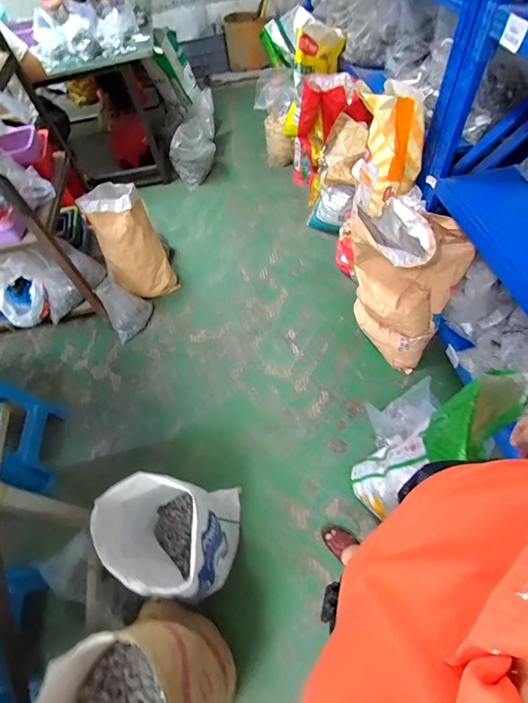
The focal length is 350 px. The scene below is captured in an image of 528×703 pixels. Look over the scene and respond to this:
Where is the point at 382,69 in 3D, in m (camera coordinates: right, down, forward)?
(0.526, -1.249, 1.563)

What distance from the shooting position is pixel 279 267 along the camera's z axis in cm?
180.2

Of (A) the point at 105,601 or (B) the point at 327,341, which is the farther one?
(B) the point at 327,341

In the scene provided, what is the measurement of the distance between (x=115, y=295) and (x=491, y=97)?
1532 mm

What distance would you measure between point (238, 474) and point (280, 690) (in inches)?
24.46

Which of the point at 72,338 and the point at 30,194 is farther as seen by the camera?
the point at 72,338

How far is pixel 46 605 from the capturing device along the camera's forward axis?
1.110 m

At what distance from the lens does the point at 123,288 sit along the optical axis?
1.658 meters

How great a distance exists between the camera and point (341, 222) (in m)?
1.769

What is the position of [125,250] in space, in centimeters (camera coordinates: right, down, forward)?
(-61.1, -44.9, 155.9)

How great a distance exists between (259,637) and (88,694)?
0.498 m

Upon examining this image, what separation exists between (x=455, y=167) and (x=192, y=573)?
58.84 inches

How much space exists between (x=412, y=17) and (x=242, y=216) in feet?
3.494

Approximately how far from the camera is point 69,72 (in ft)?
5.668

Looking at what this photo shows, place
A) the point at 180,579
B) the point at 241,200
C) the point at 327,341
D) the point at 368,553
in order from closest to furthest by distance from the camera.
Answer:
the point at 368,553, the point at 180,579, the point at 327,341, the point at 241,200

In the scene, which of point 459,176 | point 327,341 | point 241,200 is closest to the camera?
point 459,176

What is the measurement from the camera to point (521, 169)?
1074 mm

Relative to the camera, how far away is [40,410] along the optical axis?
1402mm

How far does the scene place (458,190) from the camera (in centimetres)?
112.2

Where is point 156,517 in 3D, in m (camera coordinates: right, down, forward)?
(-0.356, 0.550, 1.168)

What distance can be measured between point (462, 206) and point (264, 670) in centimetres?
154.9

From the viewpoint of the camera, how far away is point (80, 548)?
1088 mm
